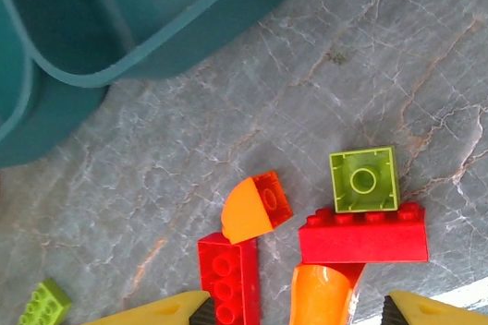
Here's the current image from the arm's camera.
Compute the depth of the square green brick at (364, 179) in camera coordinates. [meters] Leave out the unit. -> 0.187
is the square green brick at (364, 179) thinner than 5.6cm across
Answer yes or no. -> yes
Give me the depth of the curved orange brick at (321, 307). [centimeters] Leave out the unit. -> 19.6
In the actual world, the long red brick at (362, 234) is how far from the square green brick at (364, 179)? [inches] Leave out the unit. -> 1.1
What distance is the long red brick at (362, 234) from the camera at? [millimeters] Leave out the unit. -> 177
